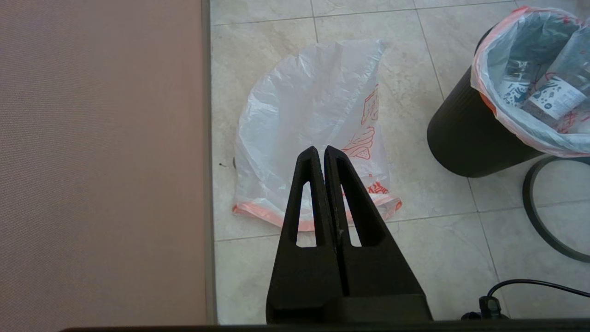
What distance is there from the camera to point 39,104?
0.23m

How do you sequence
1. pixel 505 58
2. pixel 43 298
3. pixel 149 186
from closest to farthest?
pixel 43 298 < pixel 149 186 < pixel 505 58

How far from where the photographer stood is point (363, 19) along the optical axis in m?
0.92

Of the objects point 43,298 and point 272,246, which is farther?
point 272,246

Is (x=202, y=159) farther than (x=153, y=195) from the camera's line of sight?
Yes

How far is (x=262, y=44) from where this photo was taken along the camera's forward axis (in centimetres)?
88.4

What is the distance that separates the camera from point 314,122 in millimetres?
552

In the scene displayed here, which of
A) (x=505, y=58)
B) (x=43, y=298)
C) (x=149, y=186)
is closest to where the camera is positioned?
(x=43, y=298)

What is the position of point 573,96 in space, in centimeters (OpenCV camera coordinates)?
(47.2, -12.1, 50.1)

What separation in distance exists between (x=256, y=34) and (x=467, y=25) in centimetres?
64.3

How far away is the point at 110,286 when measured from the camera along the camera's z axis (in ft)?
0.96

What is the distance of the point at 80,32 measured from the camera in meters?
0.28

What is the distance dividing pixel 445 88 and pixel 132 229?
82.8 centimetres

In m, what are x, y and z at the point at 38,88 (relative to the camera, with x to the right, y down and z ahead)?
(-0.195, -0.061, 0.229)

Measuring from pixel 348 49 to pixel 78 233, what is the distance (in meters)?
0.41

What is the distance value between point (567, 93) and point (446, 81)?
35.0 cm

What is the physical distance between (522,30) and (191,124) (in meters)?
0.64

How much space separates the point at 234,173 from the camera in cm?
73.0

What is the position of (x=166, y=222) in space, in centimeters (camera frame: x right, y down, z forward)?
(-18.3, 7.7, 43.3)

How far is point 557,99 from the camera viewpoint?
1.686 ft

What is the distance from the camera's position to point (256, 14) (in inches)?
36.48

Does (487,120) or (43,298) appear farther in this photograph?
(487,120)

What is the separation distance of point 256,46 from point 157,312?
2.429ft
